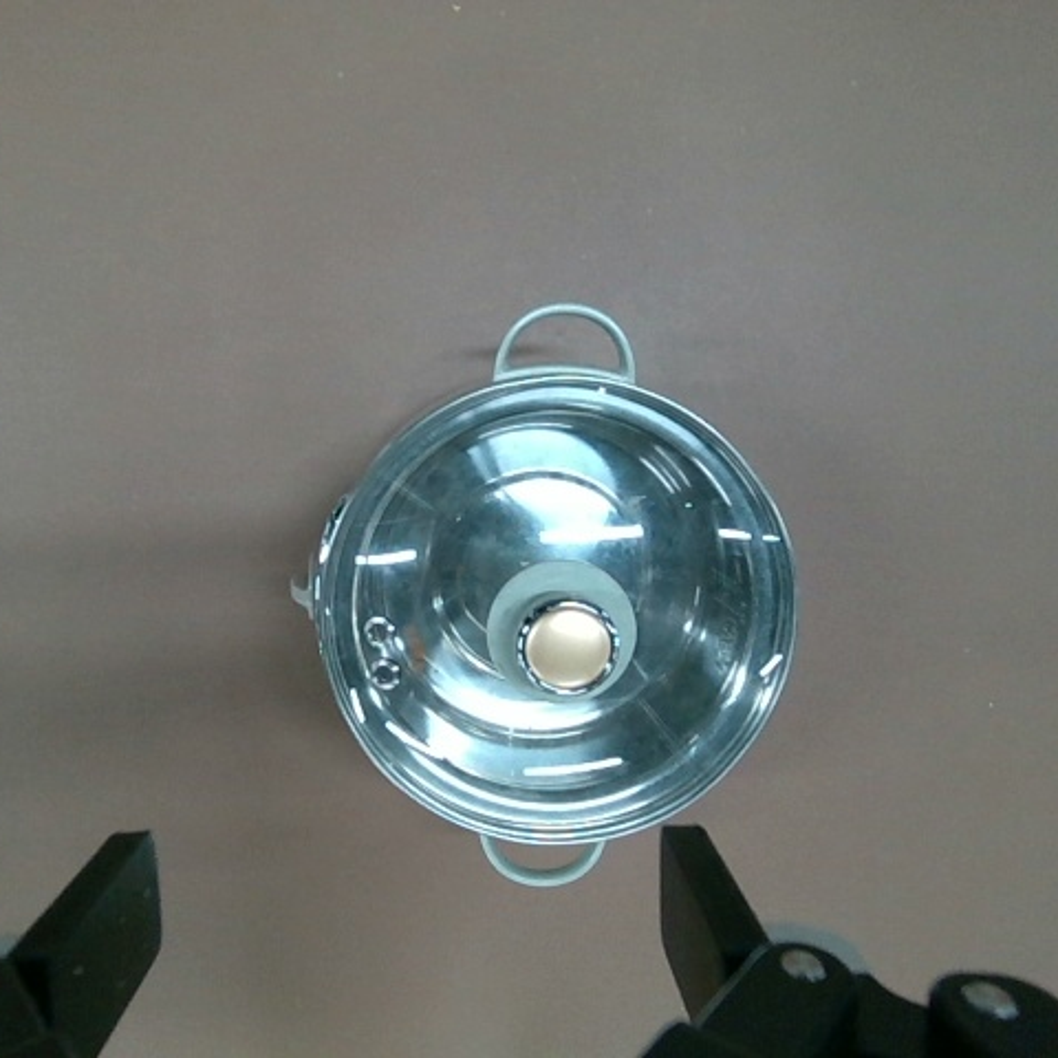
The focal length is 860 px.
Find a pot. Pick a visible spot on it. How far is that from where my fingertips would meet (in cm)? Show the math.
Where the fingertips would meet: at (410, 842), depth ≈ 16.4 cm
Pot: at (545, 596), depth ≈ 38.9 cm
Forward = object depth - fingertip depth = 38.9 - 16.4 = 22.5 cm
Right of the fingertips ≈ 4.7 cm
Down from the fingertips ≈ -3.1 cm
Straight-line distance = √(forward² + right² + down²) = √(22.5² + 4.7² + (-3.1)²) = 23.2 cm
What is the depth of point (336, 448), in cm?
55.2
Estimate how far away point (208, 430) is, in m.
0.55
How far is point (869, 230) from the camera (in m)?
0.53
